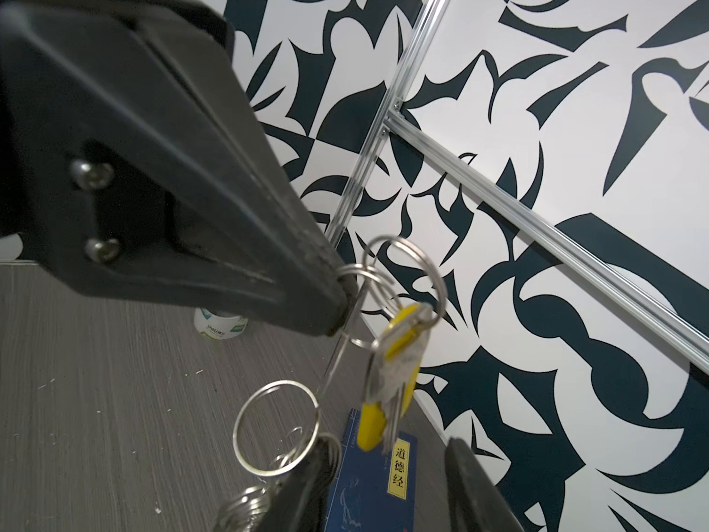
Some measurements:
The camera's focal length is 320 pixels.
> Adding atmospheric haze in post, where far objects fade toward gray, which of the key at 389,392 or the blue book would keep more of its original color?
the key
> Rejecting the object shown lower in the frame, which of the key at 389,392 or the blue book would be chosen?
the key
